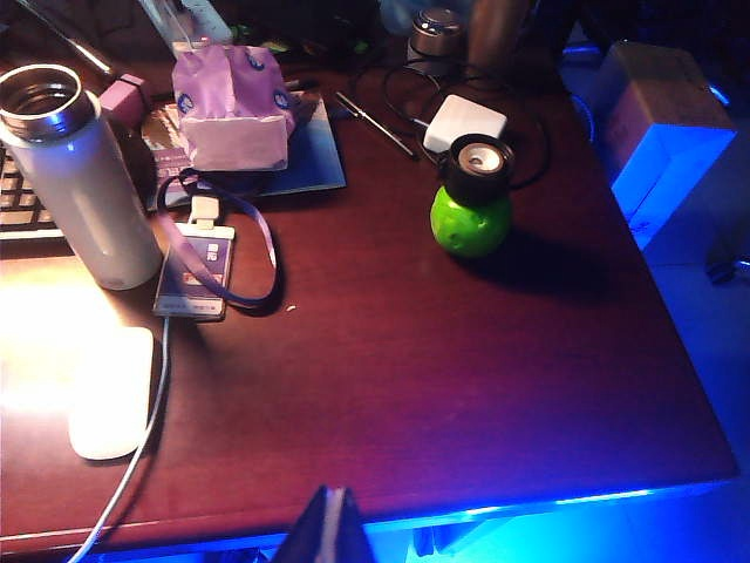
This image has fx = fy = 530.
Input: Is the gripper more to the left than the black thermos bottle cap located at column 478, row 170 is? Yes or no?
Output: yes
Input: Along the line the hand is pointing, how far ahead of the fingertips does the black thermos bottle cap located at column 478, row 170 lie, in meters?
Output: 0.399 meters
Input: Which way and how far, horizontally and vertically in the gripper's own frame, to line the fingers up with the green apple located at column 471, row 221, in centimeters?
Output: right by 8.7 centimeters; down by 11.3 centimeters
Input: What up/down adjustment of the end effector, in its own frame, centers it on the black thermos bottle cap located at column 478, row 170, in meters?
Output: down by 0.063 meters
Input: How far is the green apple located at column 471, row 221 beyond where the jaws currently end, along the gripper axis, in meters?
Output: 0.403 meters
